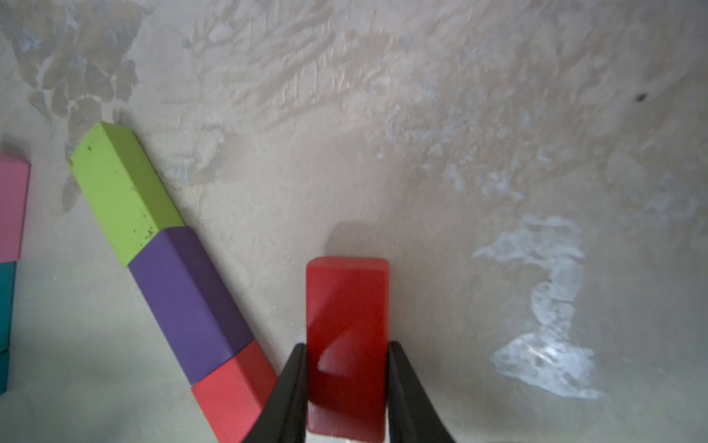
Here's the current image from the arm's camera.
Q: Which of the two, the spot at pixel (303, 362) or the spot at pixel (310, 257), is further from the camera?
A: The spot at pixel (310, 257) lies farther out.
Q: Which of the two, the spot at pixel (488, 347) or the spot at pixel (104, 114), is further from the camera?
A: The spot at pixel (104, 114) lies farther out.
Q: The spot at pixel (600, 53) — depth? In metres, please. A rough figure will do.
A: I'd estimate 0.08 m.
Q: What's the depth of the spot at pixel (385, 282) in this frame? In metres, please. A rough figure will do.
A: Its depth is about 0.09 m.
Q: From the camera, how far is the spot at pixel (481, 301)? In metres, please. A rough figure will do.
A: Its depth is about 0.09 m.
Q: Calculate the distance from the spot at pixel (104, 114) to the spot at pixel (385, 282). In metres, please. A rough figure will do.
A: Somewhere around 0.17 m.
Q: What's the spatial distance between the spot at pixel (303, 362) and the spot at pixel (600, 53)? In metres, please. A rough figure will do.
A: That's roughly 0.13 m.
